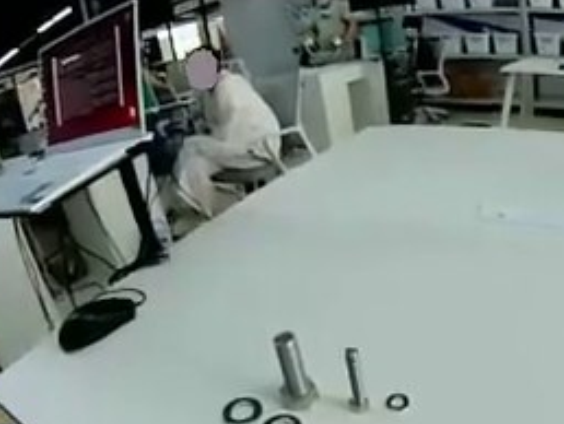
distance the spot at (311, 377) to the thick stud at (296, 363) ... 6cm.
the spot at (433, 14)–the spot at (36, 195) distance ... 542cm.
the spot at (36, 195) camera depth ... 66cm.
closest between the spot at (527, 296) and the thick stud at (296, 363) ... The thick stud at (296, 363).
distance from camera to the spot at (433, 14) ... 502cm.
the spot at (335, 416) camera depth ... 35cm.
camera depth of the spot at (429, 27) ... 512cm.
